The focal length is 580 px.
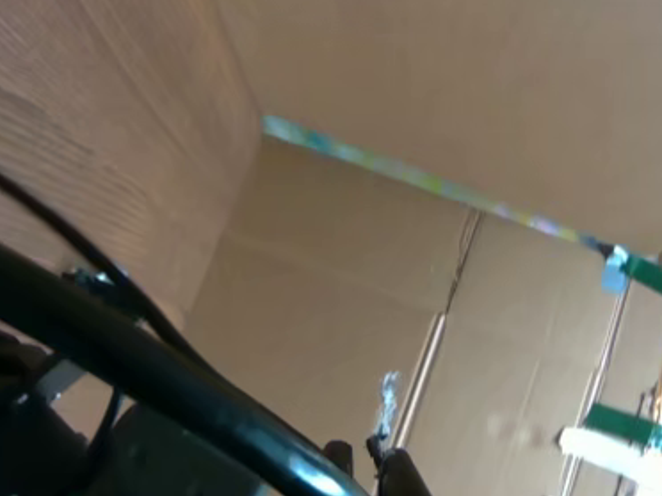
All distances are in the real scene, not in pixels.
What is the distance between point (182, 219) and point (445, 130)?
1.360ft

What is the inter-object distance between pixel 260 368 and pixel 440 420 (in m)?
0.331

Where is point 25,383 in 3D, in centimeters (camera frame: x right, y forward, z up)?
(-14.5, 28.4, -6.5)

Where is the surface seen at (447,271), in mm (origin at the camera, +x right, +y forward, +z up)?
(216, 1057, -43)

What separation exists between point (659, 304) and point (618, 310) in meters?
0.078

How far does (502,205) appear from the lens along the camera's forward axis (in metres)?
1.048

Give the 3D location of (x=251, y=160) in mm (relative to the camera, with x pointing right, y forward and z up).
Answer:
(-147, 1114, 164)

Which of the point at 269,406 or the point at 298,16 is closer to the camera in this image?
the point at 298,16

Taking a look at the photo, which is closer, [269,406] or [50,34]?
[50,34]

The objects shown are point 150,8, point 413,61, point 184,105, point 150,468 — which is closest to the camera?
point 150,468

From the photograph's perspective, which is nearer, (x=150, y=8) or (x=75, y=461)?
(x=75, y=461)

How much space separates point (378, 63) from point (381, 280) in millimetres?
433

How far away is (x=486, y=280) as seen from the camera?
104.9cm

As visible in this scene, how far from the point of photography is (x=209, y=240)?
1038 mm

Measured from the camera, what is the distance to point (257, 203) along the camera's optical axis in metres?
1.105

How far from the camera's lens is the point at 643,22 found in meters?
0.503

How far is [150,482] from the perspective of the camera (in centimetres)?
22.4

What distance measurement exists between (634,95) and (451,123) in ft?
0.901

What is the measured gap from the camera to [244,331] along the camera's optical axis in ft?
3.453

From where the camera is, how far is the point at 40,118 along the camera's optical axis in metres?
0.513

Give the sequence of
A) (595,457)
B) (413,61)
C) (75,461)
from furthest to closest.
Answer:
(595,457)
(413,61)
(75,461)

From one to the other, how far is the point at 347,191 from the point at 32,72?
26.55 inches

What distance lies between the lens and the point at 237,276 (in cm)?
107.6
